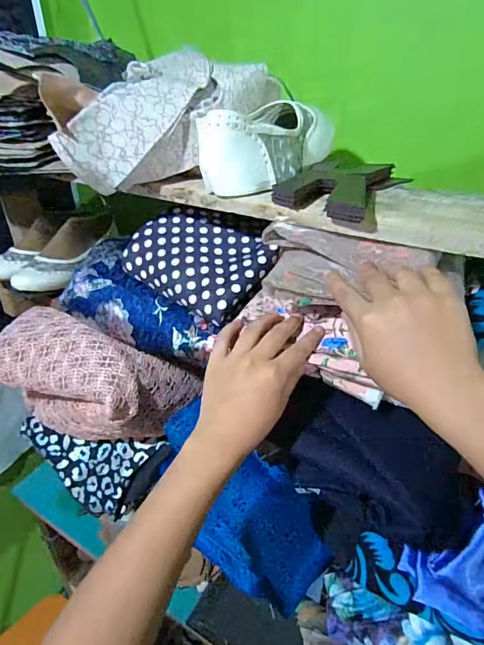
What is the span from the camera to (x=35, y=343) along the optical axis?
583 mm

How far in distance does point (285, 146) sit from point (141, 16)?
551mm

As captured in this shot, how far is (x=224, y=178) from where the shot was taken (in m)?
0.427

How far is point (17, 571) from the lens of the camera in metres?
1.056

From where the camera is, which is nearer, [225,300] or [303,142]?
[225,300]

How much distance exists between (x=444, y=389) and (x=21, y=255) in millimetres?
688

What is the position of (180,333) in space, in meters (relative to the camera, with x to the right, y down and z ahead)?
(-0.076, 0.014, 0.494)

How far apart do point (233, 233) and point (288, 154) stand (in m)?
0.111

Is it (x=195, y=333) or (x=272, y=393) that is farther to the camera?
(x=195, y=333)

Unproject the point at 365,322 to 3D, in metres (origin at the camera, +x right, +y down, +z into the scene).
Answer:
(0.090, 0.000, 0.299)

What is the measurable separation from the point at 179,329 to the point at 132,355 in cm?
11.9

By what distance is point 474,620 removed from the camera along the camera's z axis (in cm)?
36.9

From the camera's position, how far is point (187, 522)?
0.302m

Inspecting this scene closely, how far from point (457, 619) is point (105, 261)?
22.14 inches

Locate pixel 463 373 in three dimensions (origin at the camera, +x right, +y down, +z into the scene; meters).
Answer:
(0.140, 0.033, 0.260)

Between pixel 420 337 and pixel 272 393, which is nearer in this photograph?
pixel 420 337

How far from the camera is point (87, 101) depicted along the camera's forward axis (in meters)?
0.414

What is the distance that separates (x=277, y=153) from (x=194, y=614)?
2.491ft

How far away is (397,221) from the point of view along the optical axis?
0.374 m

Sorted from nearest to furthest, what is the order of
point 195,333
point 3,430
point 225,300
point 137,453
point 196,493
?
1. point 196,493
2. point 225,300
3. point 195,333
4. point 137,453
5. point 3,430

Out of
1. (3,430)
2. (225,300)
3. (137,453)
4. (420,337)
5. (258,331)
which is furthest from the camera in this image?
(3,430)

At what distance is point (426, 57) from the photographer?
801mm

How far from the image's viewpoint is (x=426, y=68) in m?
0.807
